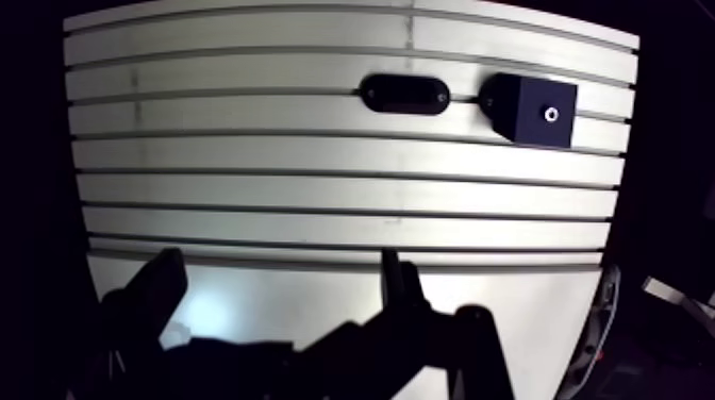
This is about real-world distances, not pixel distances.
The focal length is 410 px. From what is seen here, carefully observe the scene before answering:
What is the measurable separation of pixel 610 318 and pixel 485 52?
1.512 ft

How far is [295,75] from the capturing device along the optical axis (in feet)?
1.50

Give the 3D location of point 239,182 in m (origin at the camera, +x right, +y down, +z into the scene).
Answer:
(-0.144, -0.036, 0.504)

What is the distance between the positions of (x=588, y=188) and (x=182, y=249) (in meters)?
0.58

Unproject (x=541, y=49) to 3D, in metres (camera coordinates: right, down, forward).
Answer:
(0.234, -0.202, 0.441)

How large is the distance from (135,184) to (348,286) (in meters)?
0.33

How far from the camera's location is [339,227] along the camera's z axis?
52.6 centimetres

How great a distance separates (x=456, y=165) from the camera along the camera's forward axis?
0.50m

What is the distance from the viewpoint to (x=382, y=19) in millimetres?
433

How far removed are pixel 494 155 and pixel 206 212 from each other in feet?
1.25

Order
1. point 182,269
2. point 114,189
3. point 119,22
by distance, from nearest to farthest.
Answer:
point 182,269 → point 119,22 → point 114,189

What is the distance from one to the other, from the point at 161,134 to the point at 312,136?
0.660 ft

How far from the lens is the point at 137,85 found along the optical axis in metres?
0.45

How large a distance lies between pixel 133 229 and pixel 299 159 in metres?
0.27

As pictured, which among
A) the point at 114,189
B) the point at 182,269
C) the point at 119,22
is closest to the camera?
the point at 182,269

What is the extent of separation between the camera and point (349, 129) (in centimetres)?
48.5

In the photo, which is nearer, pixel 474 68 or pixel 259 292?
pixel 474 68

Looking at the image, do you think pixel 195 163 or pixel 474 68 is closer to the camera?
pixel 474 68

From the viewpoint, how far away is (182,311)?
560 mm

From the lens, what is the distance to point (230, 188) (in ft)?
1.66

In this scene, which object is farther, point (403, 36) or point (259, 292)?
point (259, 292)

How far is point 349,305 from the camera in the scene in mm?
551

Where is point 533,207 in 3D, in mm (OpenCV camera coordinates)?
(245, -4, 517)
